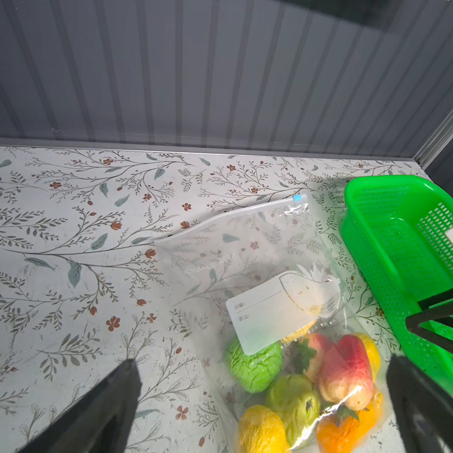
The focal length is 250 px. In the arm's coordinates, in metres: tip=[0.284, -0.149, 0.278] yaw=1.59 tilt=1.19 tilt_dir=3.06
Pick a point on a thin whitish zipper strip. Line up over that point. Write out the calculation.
Thin whitish zipper strip: at (227, 215)
Where the gripper would land: (205, 434)
Gap right in the image ≈ -0.001 m
Gap up in the image ≈ 0.305 m
Image right, in the arm's axes = (cos(yaw), sin(yaw)) = (cos(1.59), sin(1.59)) = (-0.019, 1.000)
Image up, in the arm's axes = (-sin(yaw), cos(yaw)) = (-1.000, -0.019)
Move = gap right × image right + gap up × image up = -0.001 × (-0.019, 1.000) + 0.305 × (-1.000, -0.019) = (-0.305, -0.007) m
Target = tip + move = (0.284, -0.149) + (-0.305, -0.007) = (-0.021, -0.156) m
Distance to move = √((-0.305)² + (-0.007)²) = 0.305 m
Lined up to begin with (within 0.02 m)? 0.305 ≥ 0.02, so no
